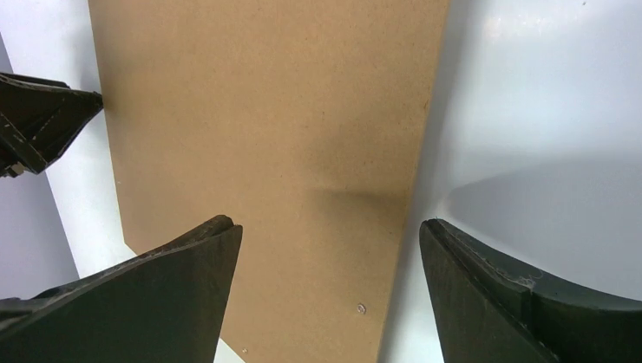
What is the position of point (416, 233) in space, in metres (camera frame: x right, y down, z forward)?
(0.046, 0.025, 0.178)

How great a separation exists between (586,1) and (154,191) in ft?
1.028

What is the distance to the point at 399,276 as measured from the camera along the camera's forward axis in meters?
0.193

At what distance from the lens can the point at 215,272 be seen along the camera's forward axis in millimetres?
124

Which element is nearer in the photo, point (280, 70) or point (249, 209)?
point (280, 70)

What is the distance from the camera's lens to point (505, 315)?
7.6 centimetres

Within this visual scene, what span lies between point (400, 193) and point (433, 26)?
0.234 feet

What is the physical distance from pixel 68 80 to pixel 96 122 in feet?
0.199

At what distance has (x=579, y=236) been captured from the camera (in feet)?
0.442

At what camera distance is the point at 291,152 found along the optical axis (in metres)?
0.209

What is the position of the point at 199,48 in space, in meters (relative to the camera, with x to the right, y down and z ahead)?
(-0.073, -0.081, 0.230)

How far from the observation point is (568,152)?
12.9cm

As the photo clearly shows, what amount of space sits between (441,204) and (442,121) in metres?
0.037

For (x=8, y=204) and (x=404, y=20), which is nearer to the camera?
(x=404, y=20)

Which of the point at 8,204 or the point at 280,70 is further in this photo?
the point at 8,204

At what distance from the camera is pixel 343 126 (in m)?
0.181

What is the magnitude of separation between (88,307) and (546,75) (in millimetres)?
145

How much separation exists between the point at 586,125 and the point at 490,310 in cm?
8.2

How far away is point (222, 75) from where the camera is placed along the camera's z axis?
226mm

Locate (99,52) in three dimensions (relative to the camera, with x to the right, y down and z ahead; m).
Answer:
(-0.182, -0.107, 0.313)

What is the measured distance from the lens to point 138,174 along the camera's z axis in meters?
0.335

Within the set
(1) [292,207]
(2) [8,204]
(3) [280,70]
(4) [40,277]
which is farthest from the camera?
(4) [40,277]

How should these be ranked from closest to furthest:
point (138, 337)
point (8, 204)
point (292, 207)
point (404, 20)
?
point (138, 337)
point (404, 20)
point (292, 207)
point (8, 204)
